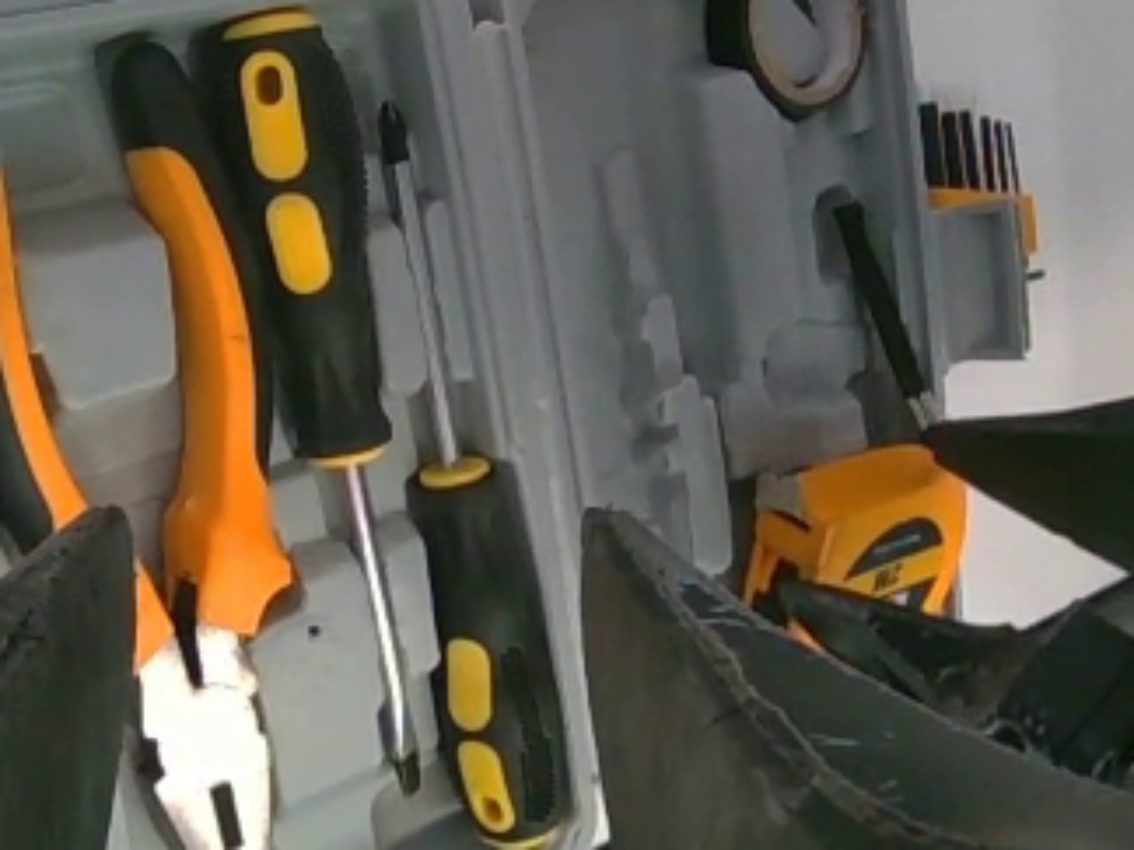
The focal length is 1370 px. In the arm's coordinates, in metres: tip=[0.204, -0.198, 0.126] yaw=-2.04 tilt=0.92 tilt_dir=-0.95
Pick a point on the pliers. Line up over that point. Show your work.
Pliers: pixel (194, 376)
Spot straight below the gripper: (71, 448)
Gap right in the picture ≈ 0.024 m
Gap up in the picture ≈ 0.010 m
Picture right, in the arm's axes = (cos(yaw), sin(yaw)) = (cos(-2.04), sin(-2.04)) = (-0.452, -0.892)
Picture up, in the arm's axes = (-sin(yaw), cos(yaw)) = (0.892, -0.452)
Move = gap right × picture right + gap up × picture up = 0.024 × (-0.452, -0.892) + 0.010 × (0.892, -0.452) = (-0.002, -0.026) m
Target = tip + move = (0.204, -0.198) + (-0.002, -0.026) = (0.202, -0.224) m
Distance to move = √((-0.002)² + (-0.026)²) = 0.026 m
Lined up before moving (within 0.02 m)? 0.026 ≥ 0.02, so no
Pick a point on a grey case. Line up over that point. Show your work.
Grey case: pixel (624, 288)
Spot straight below the gripper: (71, 448)
Gap right in the picture ≈ 0.135 m
Gap up in the picture ≈ 0.024 m
Picture right, in the arm's axes = (cos(yaw), sin(yaw)) = (cos(-2.04), sin(-2.04)) = (-0.452, -0.892)
Picture up, in the arm's axes = (-sin(yaw), cos(yaw)) = (0.892, -0.452)
Move = gap right × picture right + gap up × picture up = 0.135 × (-0.452, -0.892) + 0.024 × (0.892, -0.452) = (-0.040, -0.131) m
Target = tip + move = (0.204, -0.198) + (-0.040, -0.131) = (0.164, -0.329) m
Distance to move = √((-0.040)² + (-0.131)²) = 0.137 m
Lined up before moving (within 0.02 m)? 0.137 ≥ 0.02, so no
